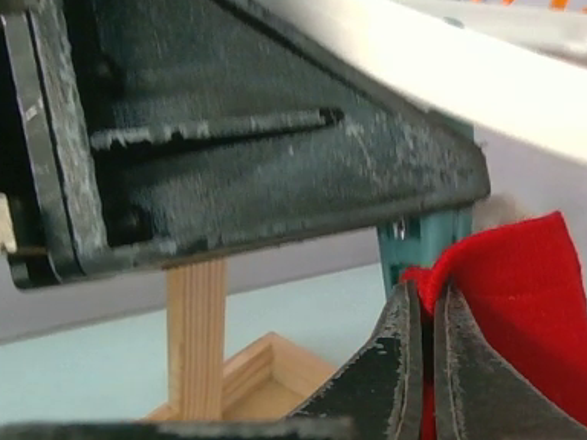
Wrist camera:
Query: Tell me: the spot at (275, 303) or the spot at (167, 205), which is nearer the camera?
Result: The spot at (167, 205).
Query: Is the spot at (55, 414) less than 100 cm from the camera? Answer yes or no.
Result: Yes.
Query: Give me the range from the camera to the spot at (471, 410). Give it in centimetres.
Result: 7.7 cm.
